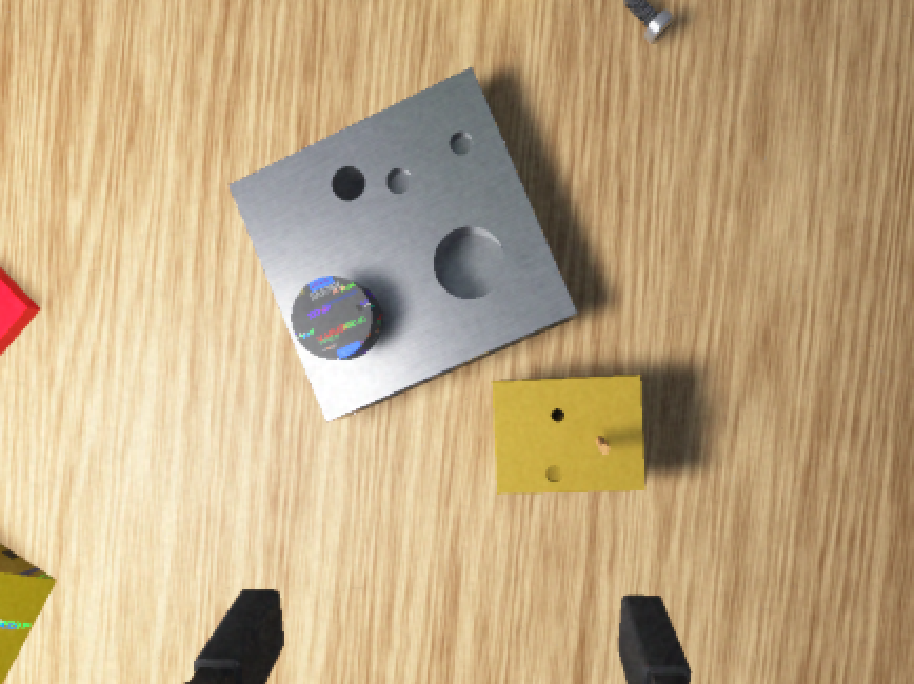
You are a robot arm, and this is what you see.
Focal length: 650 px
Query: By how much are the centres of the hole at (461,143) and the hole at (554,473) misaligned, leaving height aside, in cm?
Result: 19 cm.
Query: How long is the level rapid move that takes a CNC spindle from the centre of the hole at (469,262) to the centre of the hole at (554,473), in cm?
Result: 13 cm.
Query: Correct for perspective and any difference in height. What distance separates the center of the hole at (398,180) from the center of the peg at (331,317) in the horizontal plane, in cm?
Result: 9 cm.
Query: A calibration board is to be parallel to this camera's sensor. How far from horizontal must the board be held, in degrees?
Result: 10 deg.
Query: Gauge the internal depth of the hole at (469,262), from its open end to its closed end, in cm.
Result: 2 cm.
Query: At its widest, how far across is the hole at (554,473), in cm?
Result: 1 cm.
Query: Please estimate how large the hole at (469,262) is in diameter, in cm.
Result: 4 cm.
